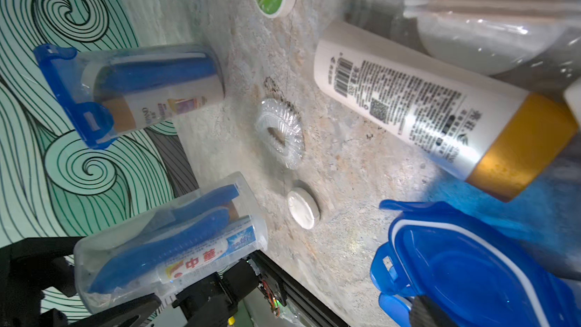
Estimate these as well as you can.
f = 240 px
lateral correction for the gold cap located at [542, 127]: right
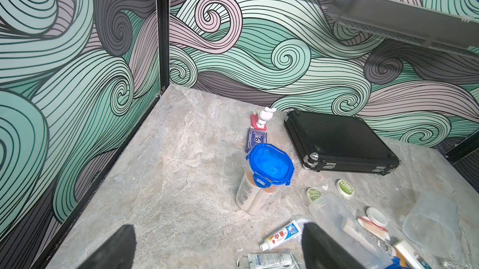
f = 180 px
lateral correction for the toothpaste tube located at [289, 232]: right
